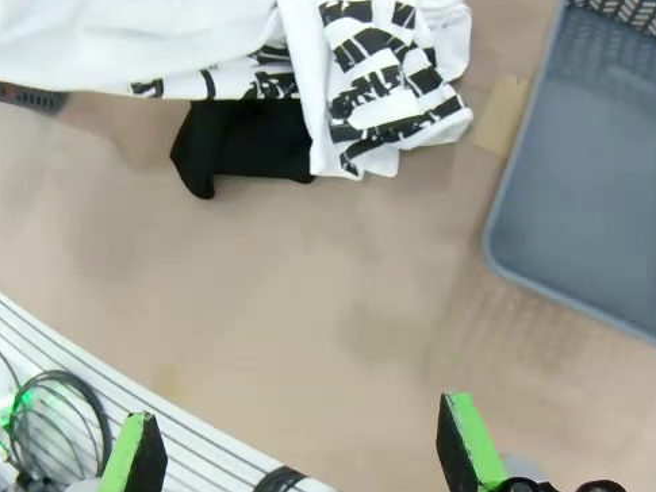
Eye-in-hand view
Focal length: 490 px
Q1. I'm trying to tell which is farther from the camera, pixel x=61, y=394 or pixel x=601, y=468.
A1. pixel x=61, y=394

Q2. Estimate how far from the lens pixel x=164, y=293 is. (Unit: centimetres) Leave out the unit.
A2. 51.1

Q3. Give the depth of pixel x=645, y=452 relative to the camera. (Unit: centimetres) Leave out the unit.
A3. 38.0

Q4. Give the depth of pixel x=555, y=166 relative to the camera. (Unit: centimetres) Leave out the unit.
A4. 41.6

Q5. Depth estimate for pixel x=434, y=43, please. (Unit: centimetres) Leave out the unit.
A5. 40.2

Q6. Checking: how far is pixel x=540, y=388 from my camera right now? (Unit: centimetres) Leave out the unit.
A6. 41.3

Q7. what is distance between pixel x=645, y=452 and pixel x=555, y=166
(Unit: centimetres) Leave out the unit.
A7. 29.0

